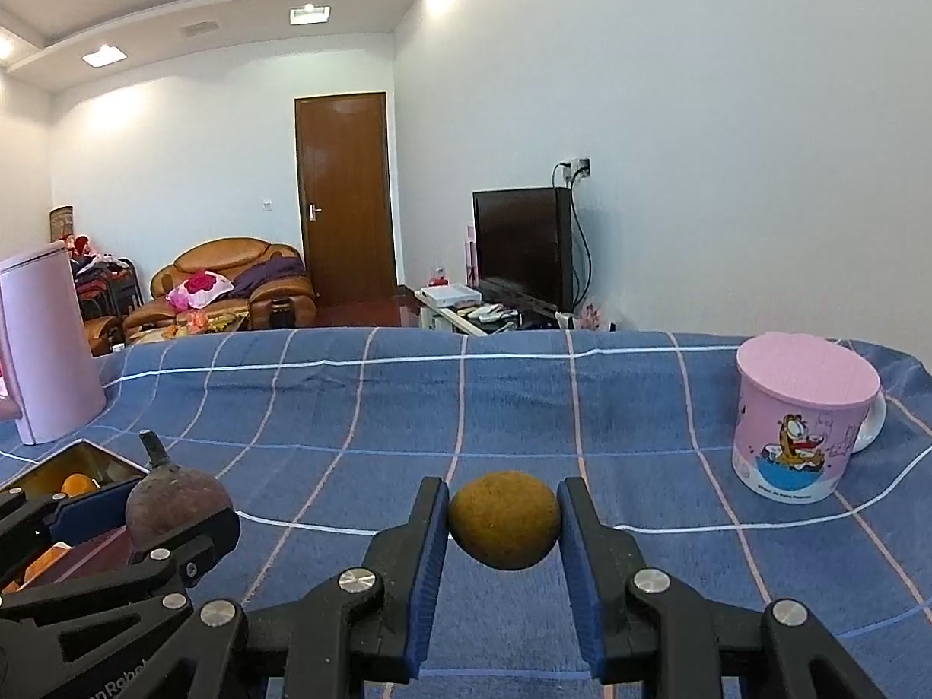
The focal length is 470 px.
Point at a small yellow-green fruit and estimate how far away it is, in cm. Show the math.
Position in the image: (503, 517)
Edges: (504, 471), (504, 570)
Size in the image = 570 - 471 = 99 px
Real size ~ 2.4 cm
Depth = focal length * real size / size in the image = 470 * 2.4 / 99 = 11.4 cm
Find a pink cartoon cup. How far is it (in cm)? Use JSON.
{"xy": [812, 404], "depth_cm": 21.8}
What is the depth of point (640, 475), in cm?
29.7
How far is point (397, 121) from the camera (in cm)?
385.4
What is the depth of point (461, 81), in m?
2.39
